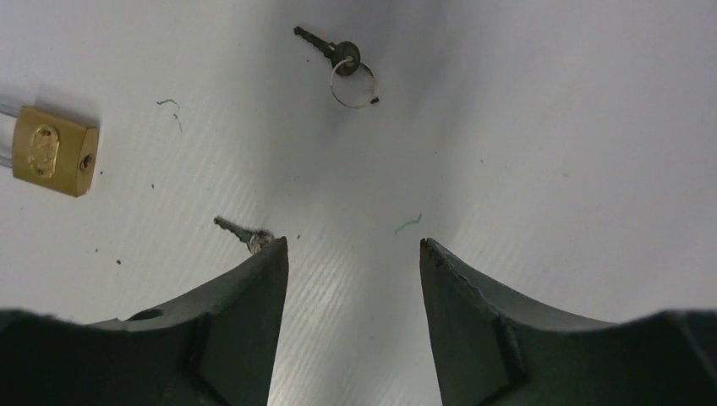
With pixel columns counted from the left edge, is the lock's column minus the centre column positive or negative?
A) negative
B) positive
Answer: A) negative
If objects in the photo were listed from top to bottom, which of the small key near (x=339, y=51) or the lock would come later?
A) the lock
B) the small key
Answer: A) the lock
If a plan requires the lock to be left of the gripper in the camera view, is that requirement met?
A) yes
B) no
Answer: A) yes
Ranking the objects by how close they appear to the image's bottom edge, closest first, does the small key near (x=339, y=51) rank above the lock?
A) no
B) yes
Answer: A) no
